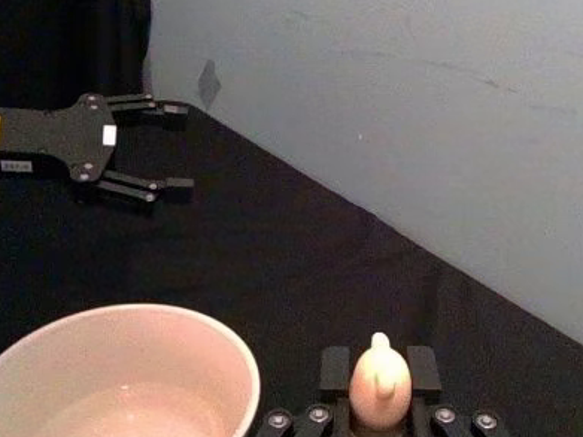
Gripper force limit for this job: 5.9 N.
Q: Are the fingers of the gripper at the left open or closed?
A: They are open, with a gap between them.
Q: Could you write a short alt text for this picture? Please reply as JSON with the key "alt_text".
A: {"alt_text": "A pale bowl and a small rounded object near a gripper on a black cloth, with another robot gripper at the left and a grey wall behind"}
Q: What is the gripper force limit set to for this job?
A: 5.9 N
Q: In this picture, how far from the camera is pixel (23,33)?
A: about 0.943 m
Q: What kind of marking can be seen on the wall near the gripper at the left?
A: There is a darker grey, diamond-shaped mark on the wall.
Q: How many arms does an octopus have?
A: An octopus has eight arms.
